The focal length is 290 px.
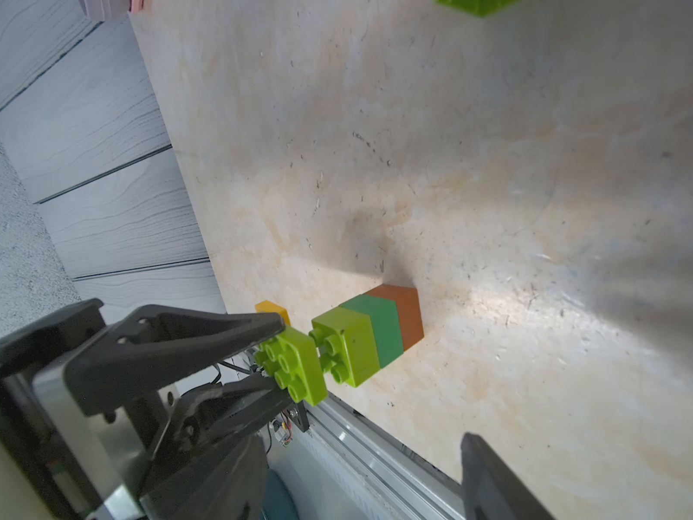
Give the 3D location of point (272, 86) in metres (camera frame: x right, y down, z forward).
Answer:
(-0.057, -0.124, 0.237)

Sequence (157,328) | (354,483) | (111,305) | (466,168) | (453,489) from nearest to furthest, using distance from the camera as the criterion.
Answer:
1. (466,168)
2. (157,328)
3. (453,489)
4. (354,483)
5. (111,305)

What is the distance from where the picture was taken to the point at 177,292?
2.148ft

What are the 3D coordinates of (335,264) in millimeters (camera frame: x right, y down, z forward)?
(-9, 4, 238)

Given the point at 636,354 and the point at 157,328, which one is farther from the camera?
the point at 157,328

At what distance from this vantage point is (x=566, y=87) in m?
0.092

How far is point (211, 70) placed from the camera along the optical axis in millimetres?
321

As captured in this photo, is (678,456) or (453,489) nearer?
(678,456)

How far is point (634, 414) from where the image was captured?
0.099 m

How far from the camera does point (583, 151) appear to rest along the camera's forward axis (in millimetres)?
93

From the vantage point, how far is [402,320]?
167mm

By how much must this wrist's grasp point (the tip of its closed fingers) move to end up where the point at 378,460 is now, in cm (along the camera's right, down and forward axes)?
(2.5, 12.7, 18.1)

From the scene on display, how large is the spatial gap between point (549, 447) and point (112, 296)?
0.731 metres

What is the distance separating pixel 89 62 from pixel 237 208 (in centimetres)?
43.5

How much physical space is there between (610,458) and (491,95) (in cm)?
14.5

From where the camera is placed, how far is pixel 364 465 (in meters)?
0.300

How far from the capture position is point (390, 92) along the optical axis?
0.149 meters

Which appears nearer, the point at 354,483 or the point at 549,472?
the point at 549,472

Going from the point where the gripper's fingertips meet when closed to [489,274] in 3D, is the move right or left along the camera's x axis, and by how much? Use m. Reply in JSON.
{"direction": "right", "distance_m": 0.060}

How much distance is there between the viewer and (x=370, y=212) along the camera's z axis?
18.5 cm

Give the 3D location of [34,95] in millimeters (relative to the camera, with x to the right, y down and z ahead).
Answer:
(-512, -252, 529)

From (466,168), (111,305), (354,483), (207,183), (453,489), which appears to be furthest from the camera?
(111,305)

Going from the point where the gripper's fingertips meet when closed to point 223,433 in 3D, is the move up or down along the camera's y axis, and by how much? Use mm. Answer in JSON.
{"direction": "down", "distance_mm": 22}

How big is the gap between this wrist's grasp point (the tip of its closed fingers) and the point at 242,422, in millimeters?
78

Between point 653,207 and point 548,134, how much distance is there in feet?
0.123

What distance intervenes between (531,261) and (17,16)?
79.6cm

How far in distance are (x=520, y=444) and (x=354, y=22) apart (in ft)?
0.723
